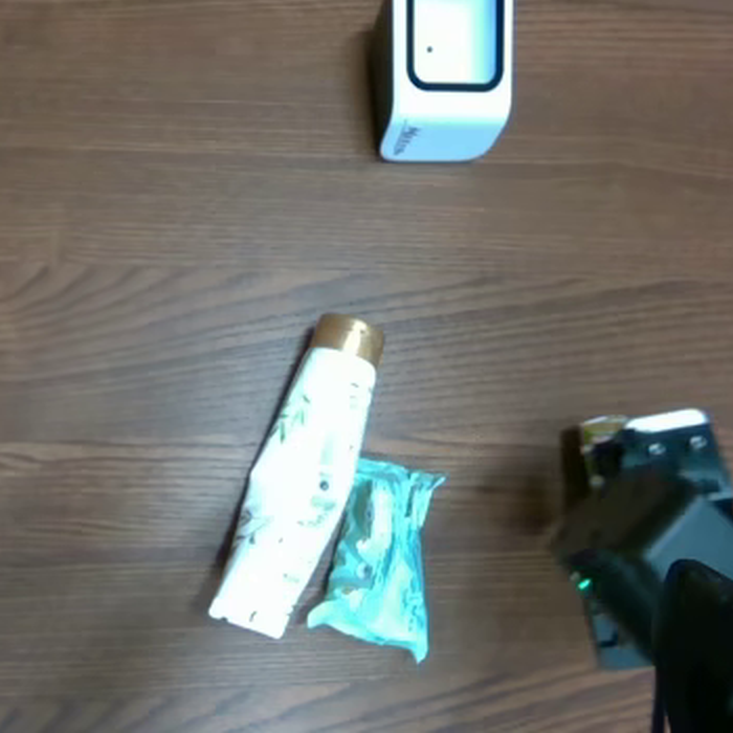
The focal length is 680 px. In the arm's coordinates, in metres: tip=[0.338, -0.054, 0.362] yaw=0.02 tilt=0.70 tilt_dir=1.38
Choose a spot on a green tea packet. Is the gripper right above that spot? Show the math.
Green tea packet: at (373, 608)
Where the gripper would land: (186, 530)
Gap right in the image ≈ 0.117 m
Gap up in the image ≈ -0.045 m
Image right, in the arm's axes = (cos(yaw), sin(yaw)) = (cos(0.02), sin(0.02)) = (1.000, 0.020)
Image up, in the arm's axes = (-sin(yaw), cos(yaw)) = (-0.020, 1.000)
Move = gap right × image right + gap up × image up = 0.117 × (1.000, 0.020) + (-0.045) × (-0.020, 1.000) = (0.118, -0.043) m
New position = tip + move = (0.338, -0.054) + (0.118, -0.043) = (0.456, -0.097) m
Distance to move = √(0.118² + (-0.043)²) = 0.126 m
Lined up (within 0.02 m)? 0.126 ≥ 0.02, so no
